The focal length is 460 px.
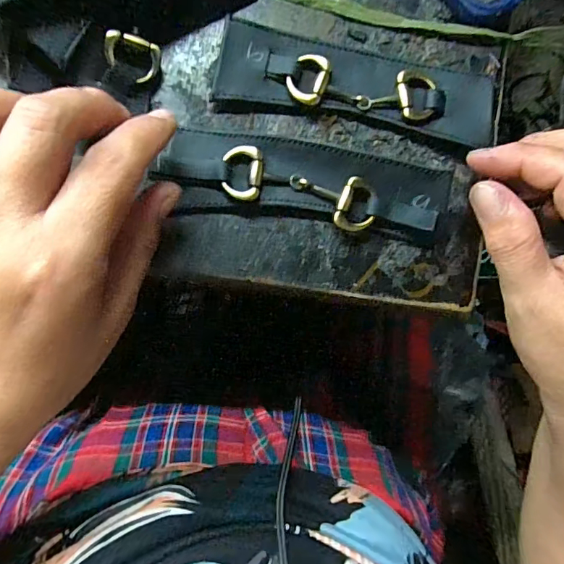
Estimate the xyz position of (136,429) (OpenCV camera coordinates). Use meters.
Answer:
(-0.099, 0.101, 0.313)

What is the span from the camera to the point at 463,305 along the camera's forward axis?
241 millimetres

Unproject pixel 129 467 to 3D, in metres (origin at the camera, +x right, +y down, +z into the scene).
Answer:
(-0.097, 0.118, 0.291)

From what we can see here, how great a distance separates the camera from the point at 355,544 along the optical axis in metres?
0.262

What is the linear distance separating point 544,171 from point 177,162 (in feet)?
0.506

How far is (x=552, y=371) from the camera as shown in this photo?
0.653ft

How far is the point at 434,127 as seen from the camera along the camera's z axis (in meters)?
0.230

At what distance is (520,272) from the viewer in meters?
0.193

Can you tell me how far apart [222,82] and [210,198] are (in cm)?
5.5

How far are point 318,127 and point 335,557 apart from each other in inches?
8.99

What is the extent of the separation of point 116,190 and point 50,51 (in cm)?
7.9

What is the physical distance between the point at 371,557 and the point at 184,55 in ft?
0.936

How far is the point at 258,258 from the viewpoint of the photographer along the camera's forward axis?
223 millimetres

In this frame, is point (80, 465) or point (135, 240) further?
point (80, 465)

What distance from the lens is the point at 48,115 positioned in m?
0.145

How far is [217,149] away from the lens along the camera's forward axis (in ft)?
0.714

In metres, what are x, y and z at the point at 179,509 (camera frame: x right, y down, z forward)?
(-0.054, 0.120, 0.242)

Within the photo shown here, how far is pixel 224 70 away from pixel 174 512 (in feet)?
0.731

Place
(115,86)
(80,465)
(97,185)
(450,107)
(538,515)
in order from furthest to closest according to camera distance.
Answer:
(80,465) → (538,515) → (450,107) → (115,86) → (97,185)

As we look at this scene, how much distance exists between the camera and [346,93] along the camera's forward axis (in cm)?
22.5

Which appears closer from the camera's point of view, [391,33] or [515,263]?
[515,263]

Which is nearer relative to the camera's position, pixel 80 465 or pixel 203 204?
pixel 203 204

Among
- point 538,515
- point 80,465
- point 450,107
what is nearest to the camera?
point 450,107
